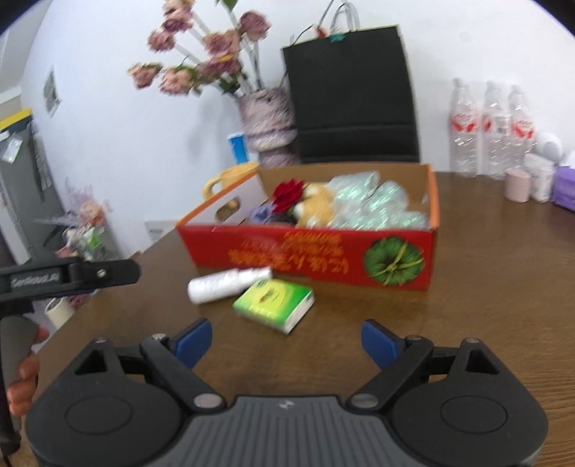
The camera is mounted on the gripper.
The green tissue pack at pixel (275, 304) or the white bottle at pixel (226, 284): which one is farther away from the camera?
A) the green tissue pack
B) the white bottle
B)
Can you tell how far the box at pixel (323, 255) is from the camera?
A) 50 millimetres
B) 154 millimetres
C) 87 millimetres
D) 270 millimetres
D)
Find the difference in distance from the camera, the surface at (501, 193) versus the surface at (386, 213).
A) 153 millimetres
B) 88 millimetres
B)
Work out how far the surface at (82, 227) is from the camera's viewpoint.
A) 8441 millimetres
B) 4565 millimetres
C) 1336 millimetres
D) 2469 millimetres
C)
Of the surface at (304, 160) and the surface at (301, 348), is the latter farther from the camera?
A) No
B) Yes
A)
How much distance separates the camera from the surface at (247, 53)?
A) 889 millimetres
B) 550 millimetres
B)
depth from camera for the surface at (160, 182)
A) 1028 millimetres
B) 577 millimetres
A)
